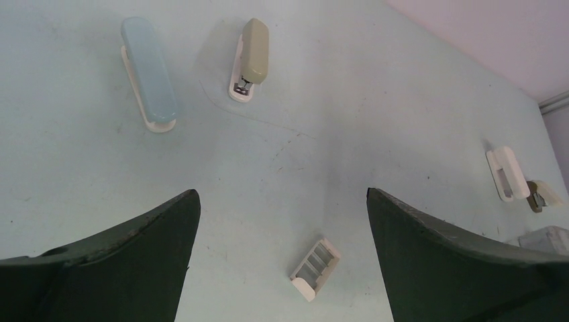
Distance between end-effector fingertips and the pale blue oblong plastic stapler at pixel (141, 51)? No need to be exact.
9 inches
